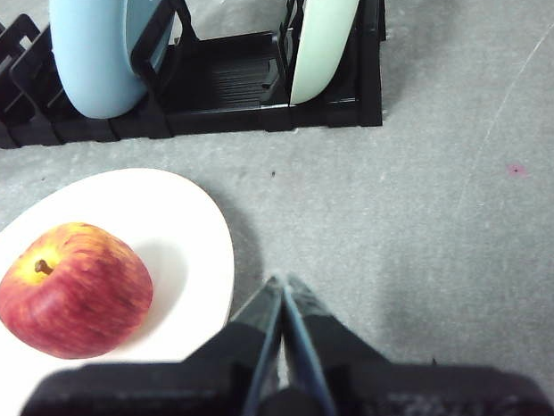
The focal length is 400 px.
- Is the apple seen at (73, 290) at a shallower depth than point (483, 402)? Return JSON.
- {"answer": false}
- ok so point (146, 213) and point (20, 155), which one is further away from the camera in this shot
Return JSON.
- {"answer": "point (20, 155)"}
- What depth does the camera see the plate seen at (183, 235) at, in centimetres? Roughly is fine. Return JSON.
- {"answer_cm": 28}
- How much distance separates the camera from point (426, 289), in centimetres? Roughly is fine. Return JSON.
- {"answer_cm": 22}
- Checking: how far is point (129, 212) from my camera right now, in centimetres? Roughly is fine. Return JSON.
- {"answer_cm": 31}
